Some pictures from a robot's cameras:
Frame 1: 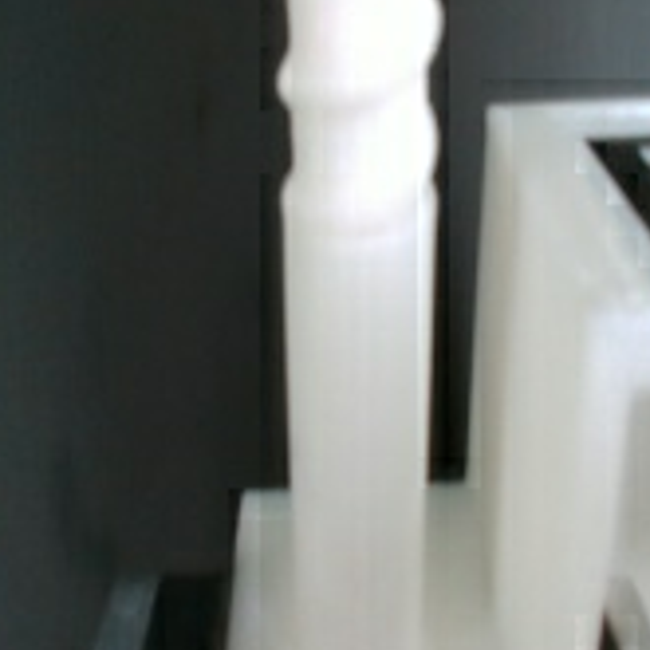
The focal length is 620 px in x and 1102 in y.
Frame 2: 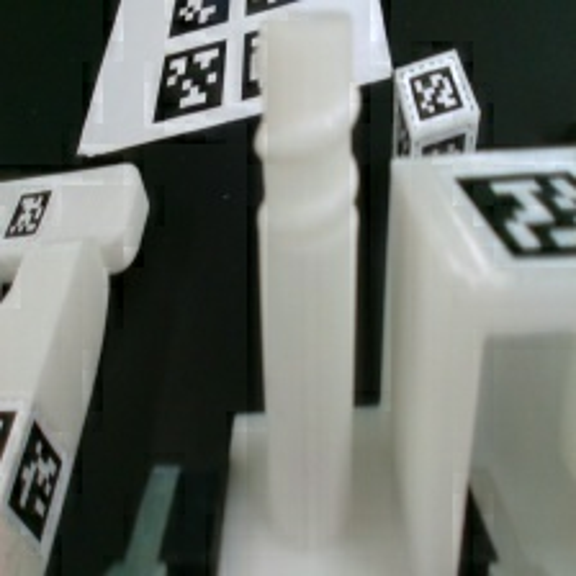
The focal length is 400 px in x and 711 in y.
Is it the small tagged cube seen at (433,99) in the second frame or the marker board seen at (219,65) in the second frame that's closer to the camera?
The small tagged cube
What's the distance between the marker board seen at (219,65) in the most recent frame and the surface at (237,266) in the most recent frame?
112 mm
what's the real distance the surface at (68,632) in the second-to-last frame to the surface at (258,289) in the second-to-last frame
65 mm
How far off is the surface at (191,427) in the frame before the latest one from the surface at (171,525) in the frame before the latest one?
14 mm
